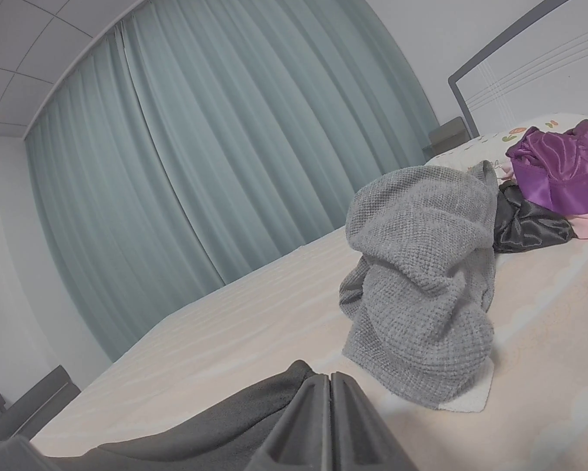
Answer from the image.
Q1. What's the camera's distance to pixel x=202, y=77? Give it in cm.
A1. 129.4

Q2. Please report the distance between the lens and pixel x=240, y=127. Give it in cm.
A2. 131.6

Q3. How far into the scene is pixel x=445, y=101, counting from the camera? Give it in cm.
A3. 105.9

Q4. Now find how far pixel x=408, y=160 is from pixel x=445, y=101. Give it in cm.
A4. 43.7

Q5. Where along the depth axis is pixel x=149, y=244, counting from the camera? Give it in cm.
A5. 148.1

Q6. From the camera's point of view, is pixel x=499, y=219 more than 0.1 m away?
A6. Yes.

